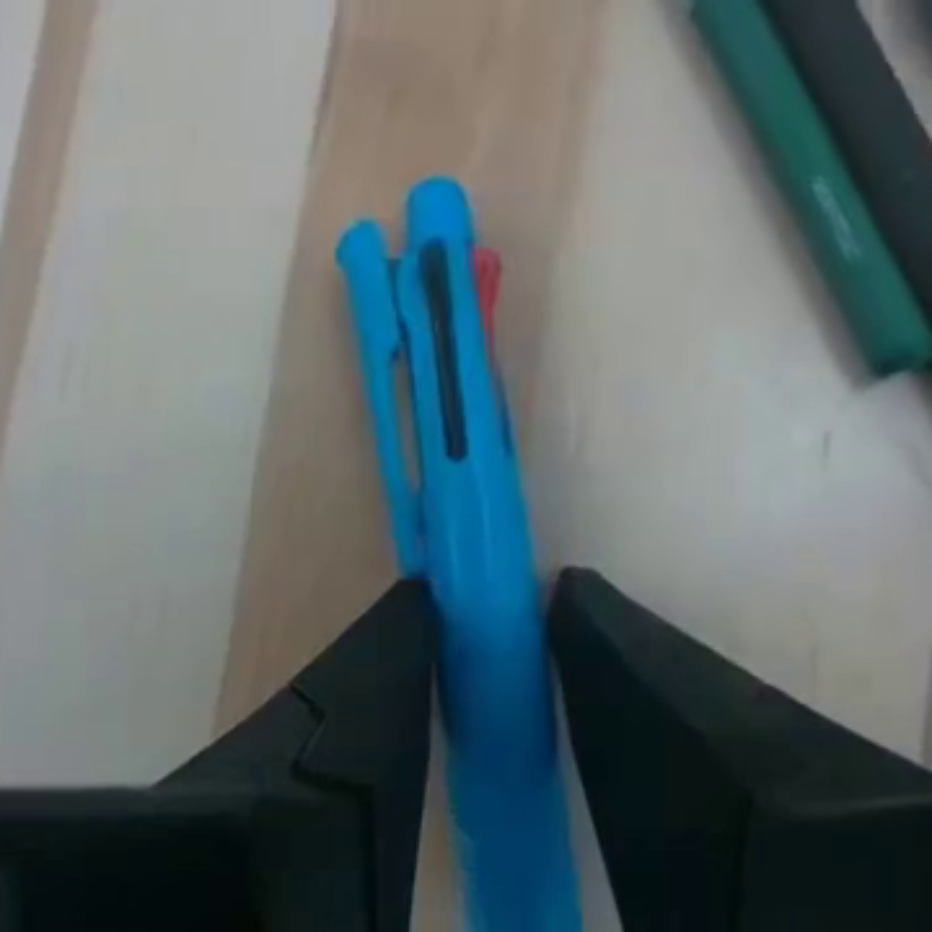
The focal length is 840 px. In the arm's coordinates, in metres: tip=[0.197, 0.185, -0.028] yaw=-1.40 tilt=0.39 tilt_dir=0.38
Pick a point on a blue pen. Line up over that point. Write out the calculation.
Blue pen: at (456, 443)
Spot straight below the gripper: (501, 615)
Gap right in the image ≈ -0.004 m
Gap up in the image ≈ 0.021 m
Image right, in the arm's axes = (cos(yaw), sin(yaw)) = (cos(-1.40), sin(-1.40)) = (0.170, -0.985)
Image up, in the arm's axes = (-sin(yaw), cos(yaw)) = (0.985, 0.170)
Move = gap right · image right + gap up · image up = -0.004 · (0.170, -0.985) + 0.021 · (0.985, 0.170) = (0.020, 0.008) m
New position = tip + move = (0.197, 0.185) + (0.020, 0.008) = (0.217, 0.193) m
Length of the move = √(0.020² + 0.008²) = 0.022 m
Lined up to begin with (within 0.02 m)? 0.022 ≥ 0.02, so no
